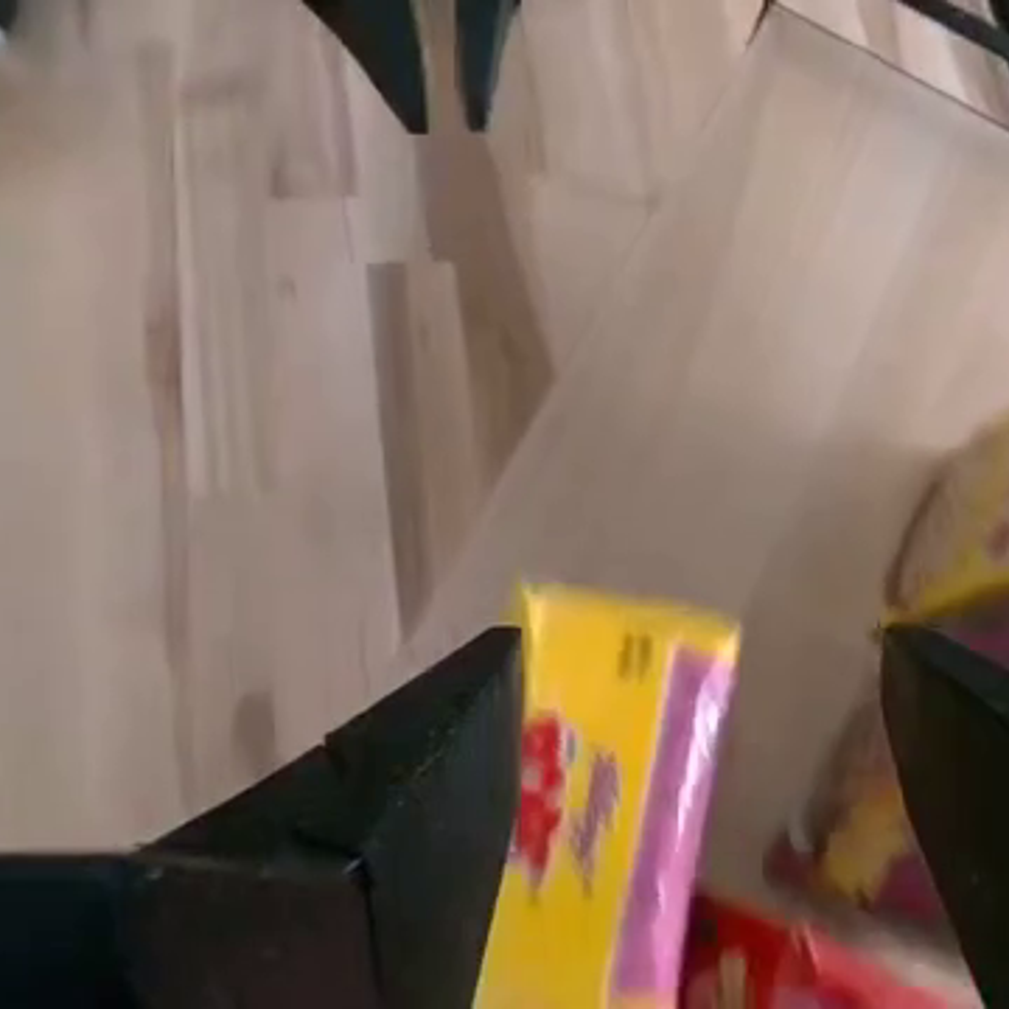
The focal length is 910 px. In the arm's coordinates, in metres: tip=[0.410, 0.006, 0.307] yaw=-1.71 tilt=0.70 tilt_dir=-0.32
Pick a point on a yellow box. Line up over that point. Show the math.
Yellow box: at (612, 814)
Going straight down, the gripper lands at: (648, 705)
Offset right in the image ≈ -0.006 m
Offset up in the image ≈ -0.018 m
Image right, in the arm's axes = (cos(yaw), sin(yaw)) = (cos(-1.71), sin(-1.71)) = (-0.139, -0.990)
Image up, in the arm's axes = (-sin(yaw), cos(yaw)) = (0.990, -0.139)
Move = offset right × image right + offset up × image up = -0.006 × (-0.139, -0.990) + (-0.018) × (0.990, -0.139) = (-0.017, 0.008) m
Target = tip + move = (0.410, 0.006) + (-0.017, 0.008) = (0.393, 0.014) m
Length of the move = √((-0.017)² + 0.008²) = 0.019 m
Already lined up (within 0.02 m)? 0.019 < 0.02, so yes
